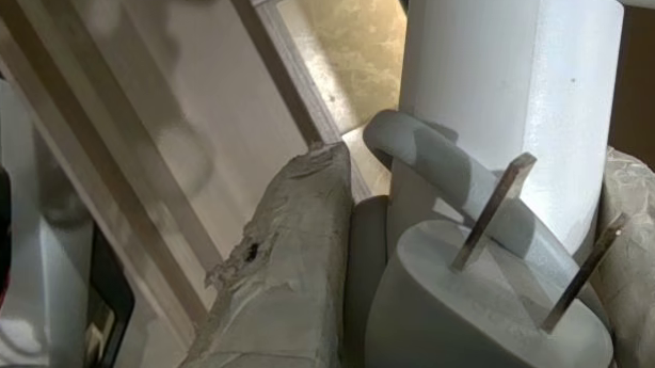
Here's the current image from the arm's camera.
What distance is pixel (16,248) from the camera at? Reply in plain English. About 78.4 centimeters from the camera.
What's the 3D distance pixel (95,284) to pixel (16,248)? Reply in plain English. Just about 9.2 centimeters.
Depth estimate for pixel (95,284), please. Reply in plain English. Looks like 82.6 centimeters.
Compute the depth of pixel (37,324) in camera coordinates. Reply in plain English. The depth is 79.8 centimeters.
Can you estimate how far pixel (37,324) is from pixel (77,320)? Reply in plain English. It's about 4.0 centimeters.
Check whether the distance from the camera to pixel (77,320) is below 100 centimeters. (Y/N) Y
